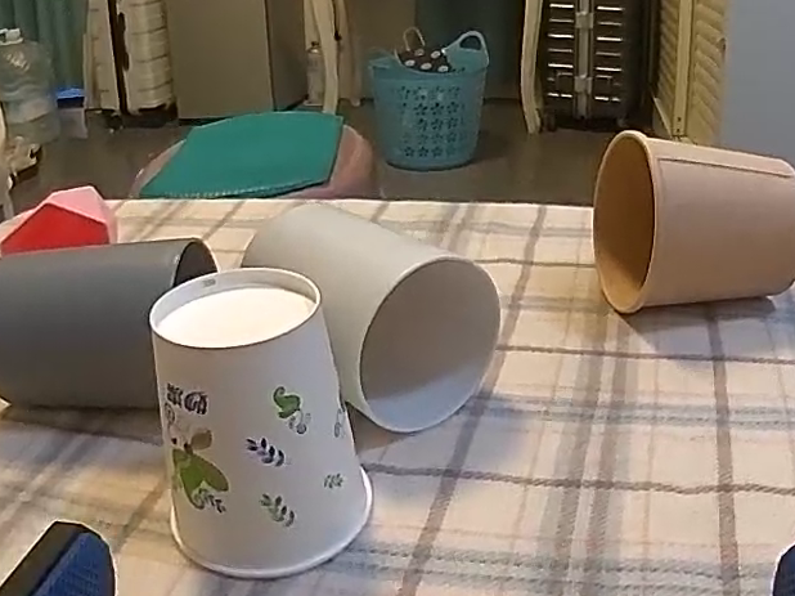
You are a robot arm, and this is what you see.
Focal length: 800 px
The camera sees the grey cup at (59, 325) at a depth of 290 mm.
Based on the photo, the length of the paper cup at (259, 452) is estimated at 99 mm.
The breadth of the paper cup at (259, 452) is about 57 mm.
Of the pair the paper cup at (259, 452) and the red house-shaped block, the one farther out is the red house-shaped block.
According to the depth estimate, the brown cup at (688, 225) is 344 mm from the camera.
